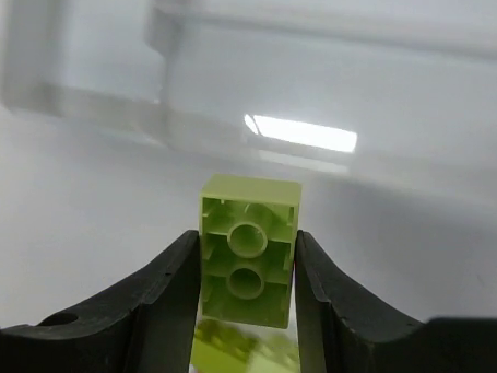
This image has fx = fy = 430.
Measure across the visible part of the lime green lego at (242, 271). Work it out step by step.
True size ≈ 4.9 cm
Endpoints: (238, 322), (252, 178)
Size in the image = √((252 − 238)² + (322 − 178)²) = 145 px
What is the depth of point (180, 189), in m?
0.306
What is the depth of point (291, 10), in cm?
27.4
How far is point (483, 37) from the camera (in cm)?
24.4
